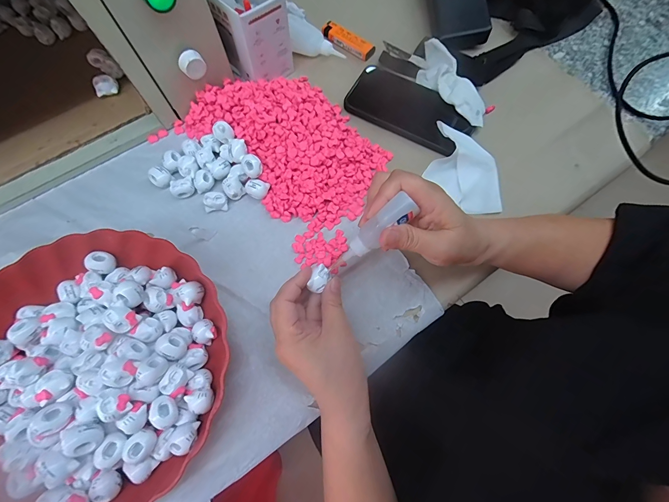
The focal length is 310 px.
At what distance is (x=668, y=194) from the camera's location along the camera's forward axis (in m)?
1.17

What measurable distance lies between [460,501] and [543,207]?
1.181ft

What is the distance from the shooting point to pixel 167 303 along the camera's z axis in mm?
302

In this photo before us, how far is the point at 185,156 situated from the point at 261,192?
0.10 meters

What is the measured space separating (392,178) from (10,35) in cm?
56.7

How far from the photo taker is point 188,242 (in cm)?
34.2

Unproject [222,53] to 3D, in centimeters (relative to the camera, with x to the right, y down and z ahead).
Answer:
(-13.0, -23.0, 36.4)

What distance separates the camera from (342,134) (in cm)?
37.1

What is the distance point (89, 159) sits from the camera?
376 mm

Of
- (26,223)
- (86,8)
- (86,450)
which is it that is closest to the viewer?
(86,450)

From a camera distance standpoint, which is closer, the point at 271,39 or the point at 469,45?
the point at 271,39

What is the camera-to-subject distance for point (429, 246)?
0.827 ft

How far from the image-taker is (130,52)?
1.012 ft

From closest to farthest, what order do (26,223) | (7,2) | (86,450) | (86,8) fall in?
(86,450) → (86,8) → (26,223) → (7,2)

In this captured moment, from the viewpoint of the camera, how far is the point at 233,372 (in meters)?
0.30

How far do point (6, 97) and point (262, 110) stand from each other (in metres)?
0.34

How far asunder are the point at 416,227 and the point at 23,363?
0.34 metres

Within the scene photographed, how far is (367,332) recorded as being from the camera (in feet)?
1.03

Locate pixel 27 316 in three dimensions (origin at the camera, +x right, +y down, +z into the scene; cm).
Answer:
(-28.9, 6.2, 29.5)

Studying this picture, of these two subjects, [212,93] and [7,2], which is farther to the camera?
[7,2]

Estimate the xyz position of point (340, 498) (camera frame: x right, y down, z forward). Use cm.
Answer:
(0.5, 19.2, 24.2)

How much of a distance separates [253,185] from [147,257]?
13.3 centimetres

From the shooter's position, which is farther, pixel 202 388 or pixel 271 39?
pixel 271 39
